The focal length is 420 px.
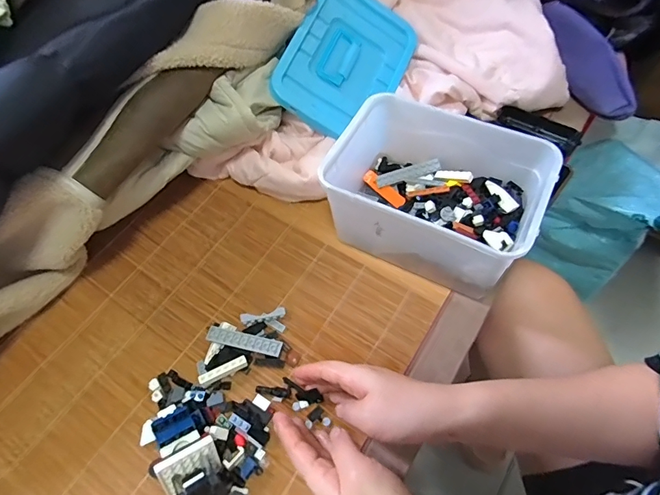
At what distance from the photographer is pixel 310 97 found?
1.717 feet

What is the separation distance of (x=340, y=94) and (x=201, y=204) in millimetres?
230

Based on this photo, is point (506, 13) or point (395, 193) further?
point (506, 13)

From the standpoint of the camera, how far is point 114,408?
43.1 centimetres

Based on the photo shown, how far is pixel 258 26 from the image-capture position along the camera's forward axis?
1.605 feet

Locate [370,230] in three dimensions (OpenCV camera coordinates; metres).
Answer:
(0.044, -0.019, 0.446)

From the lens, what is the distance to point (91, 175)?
0.431 m

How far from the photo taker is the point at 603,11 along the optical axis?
1.881 feet

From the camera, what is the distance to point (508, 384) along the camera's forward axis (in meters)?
0.327

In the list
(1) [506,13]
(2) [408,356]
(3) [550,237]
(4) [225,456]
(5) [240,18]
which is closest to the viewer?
(4) [225,456]

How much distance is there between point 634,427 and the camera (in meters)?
0.311

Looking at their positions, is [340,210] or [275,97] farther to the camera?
[275,97]

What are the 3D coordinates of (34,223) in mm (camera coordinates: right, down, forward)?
(-296, -24, 437)

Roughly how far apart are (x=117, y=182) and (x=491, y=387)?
16.13 inches

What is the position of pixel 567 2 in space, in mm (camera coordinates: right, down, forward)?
(333, -343, 566)

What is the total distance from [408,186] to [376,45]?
22.5cm

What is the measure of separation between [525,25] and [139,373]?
0.627 metres

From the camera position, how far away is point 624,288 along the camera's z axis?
910 mm

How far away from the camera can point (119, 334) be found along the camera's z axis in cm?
47.3

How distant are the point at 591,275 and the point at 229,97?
23.79 inches

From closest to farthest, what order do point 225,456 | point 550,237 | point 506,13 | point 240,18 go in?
point 225,456
point 240,18
point 506,13
point 550,237

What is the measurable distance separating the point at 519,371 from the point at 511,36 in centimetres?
43.0
